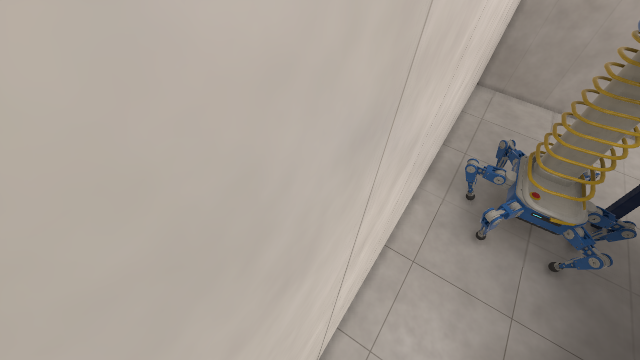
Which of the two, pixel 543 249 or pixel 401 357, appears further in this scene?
pixel 543 249

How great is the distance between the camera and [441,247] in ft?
4.783

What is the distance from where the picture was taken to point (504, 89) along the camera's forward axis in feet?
7.788

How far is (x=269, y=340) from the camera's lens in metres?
0.222

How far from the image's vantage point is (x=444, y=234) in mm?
1507

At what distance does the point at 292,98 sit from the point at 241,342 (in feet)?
0.457

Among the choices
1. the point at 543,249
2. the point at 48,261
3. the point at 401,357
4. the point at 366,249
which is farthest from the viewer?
the point at 543,249

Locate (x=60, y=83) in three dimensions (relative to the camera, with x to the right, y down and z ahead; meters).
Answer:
(-0.034, -0.013, 0.039)

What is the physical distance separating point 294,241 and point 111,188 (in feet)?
0.375

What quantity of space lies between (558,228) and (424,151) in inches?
39.55

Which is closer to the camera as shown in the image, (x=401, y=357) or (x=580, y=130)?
(x=401, y=357)

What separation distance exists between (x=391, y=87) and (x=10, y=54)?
0.572 ft

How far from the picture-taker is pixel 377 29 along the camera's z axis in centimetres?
12.1

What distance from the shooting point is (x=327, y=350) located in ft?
3.733

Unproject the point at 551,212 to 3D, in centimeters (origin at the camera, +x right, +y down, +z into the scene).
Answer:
(99.0, 13.9, 127.1)

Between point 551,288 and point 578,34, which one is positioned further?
point 578,34

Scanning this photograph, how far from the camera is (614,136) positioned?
3.840 ft

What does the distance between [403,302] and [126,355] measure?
1.351 m

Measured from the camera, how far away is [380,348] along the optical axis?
1.154 m

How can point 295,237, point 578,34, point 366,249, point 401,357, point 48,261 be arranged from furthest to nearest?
point 578,34 → point 401,357 → point 366,249 → point 295,237 → point 48,261

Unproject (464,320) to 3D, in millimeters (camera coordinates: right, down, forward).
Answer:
(604, 587, 1242)

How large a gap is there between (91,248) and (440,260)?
153.6 cm

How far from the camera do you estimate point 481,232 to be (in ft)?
4.772
